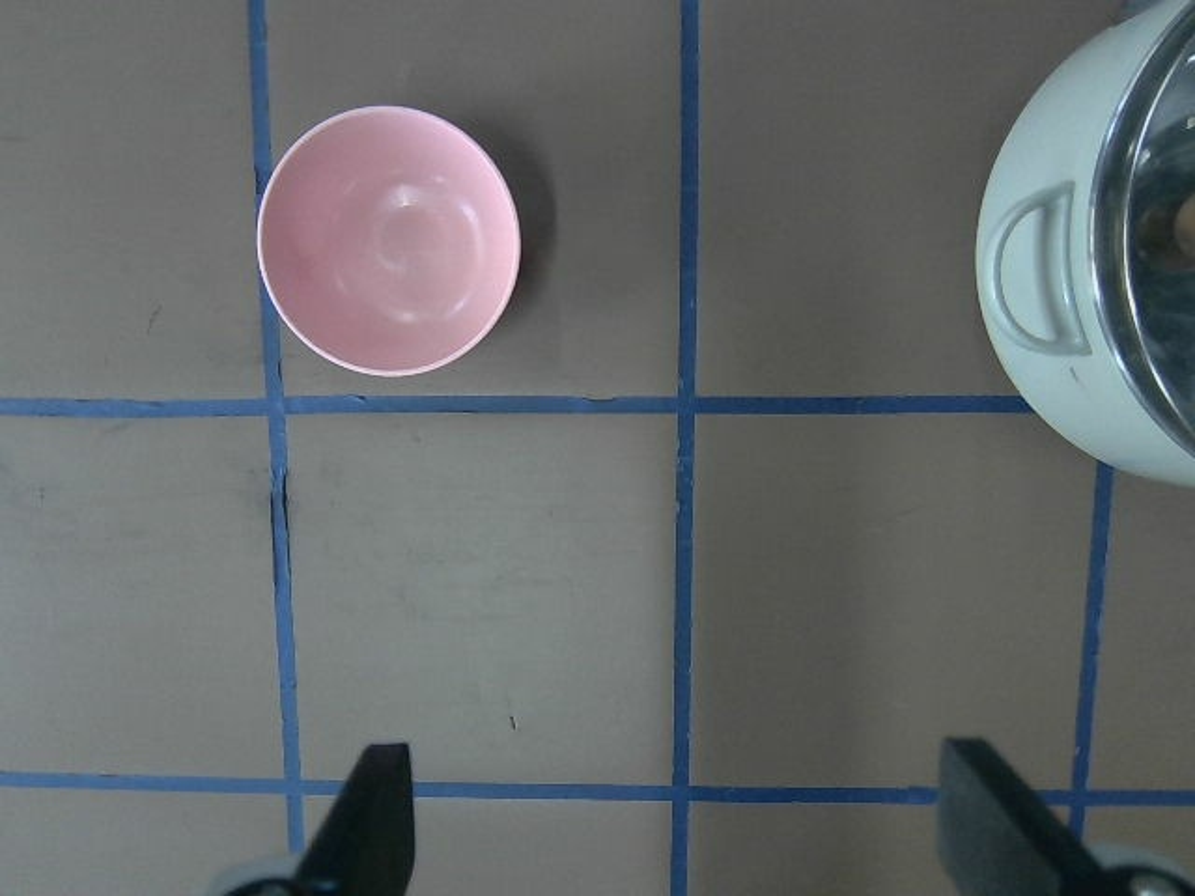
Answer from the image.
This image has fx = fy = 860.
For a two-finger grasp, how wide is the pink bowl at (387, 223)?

13.3 centimeters

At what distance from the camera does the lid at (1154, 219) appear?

42.6 centimeters

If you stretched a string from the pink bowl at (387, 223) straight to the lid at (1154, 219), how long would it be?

39.7 centimeters

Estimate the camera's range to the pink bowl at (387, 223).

48.1 centimeters

